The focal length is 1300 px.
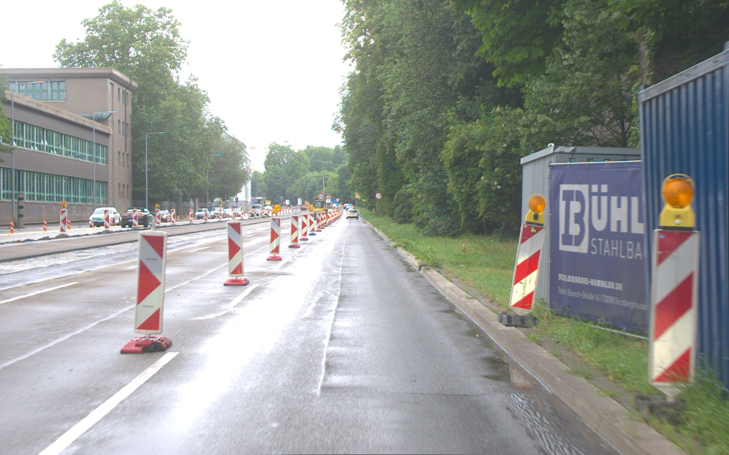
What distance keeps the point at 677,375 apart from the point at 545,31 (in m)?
20.4

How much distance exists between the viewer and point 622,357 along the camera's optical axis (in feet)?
35.4

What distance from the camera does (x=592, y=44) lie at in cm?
2346

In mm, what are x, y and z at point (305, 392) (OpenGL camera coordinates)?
(-464, -1389, -10740)

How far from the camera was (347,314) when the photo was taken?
60.0 ft

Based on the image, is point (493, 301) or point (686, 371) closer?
point (686, 371)

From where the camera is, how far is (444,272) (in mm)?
26929

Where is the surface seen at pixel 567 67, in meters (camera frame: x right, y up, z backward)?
(3.80, 2.87, -24.12)

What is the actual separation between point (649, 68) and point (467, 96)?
31652mm

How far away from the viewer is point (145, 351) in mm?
13361

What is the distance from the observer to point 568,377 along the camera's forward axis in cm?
1077

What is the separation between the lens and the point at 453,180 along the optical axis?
52.7 m

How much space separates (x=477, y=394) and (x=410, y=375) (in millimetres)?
1146

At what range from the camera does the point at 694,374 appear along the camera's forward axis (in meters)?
8.57

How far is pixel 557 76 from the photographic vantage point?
24291mm

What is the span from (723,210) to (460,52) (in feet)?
153

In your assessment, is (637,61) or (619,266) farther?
(637,61)

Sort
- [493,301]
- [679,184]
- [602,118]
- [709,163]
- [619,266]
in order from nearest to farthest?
[709,163]
[679,184]
[619,266]
[493,301]
[602,118]

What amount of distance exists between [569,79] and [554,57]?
5.09 metres

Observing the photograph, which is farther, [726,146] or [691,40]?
[691,40]

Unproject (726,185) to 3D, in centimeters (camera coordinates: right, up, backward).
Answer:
(243, 25, -867)

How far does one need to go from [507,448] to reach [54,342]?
737cm

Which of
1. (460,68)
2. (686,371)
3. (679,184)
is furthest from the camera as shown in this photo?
(460,68)
